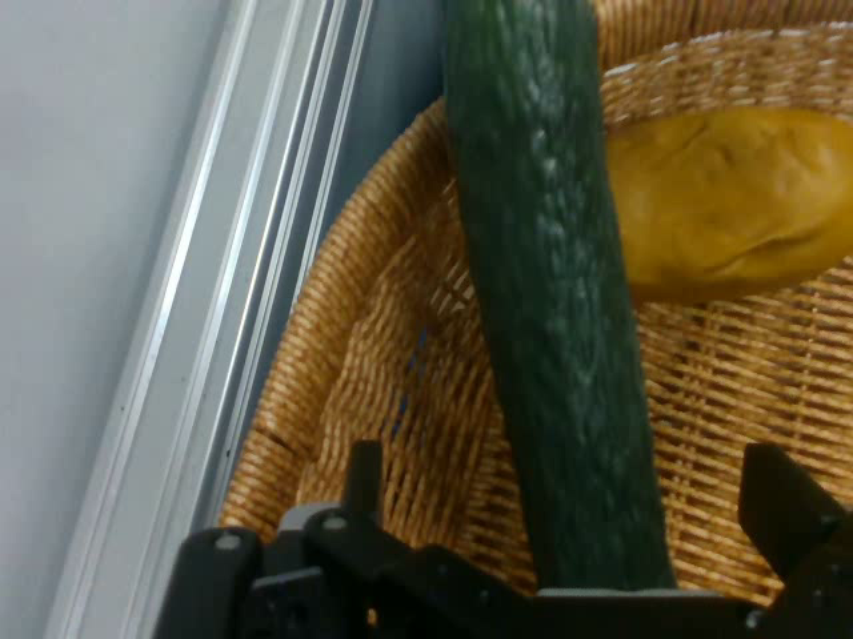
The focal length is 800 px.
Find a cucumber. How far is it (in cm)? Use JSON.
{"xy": [525, 123], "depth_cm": 18.4}
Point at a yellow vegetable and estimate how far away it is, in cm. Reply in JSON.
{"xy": [736, 199], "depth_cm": 21.3}
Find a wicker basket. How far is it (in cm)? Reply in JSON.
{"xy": [383, 358], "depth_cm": 23.6}
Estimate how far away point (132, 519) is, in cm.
35.5
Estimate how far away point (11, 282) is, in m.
0.326
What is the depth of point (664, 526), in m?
0.191
